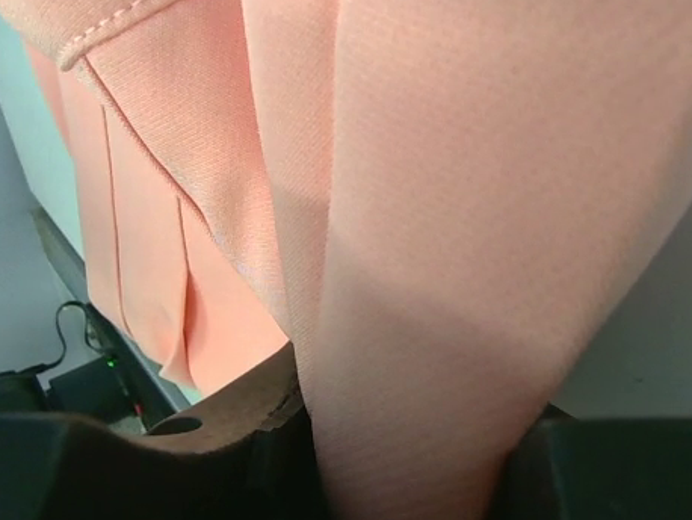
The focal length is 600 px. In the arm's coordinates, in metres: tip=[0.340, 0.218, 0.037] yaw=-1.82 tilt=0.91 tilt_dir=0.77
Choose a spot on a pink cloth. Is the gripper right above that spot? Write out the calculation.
Pink cloth: at (499, 71)
Spot straight below the gripper: (414, 300)
Error right in the picture ≈ 0.059 m
Error up in the picture ≈ 0.071 m
Picture right, in the arm's axes = (cos(yaw), sin(yaw)) = (cos(-1.82), sin(-1.82)) = (-0.247, -0.969)
Picture up, in the arm's axes = (-sin(yaw), cos(yaw)) = (0.969, -0.247)
Move = error right × picture right + error up × picture up = 0.059 × (-0.247, -0.969) + 0.071 × (0.969, -0.247) = (0.054, -0.075) m
Target = tip + move = (0.340, 0.218) + (0.054, -0.075) = (0.394, 0.143) m
Distance to move = √(0.054² + (-0.075)²) = 0.092 m
Lined up (within 0.02 m)? 0.092 ≥ 0.02, so no
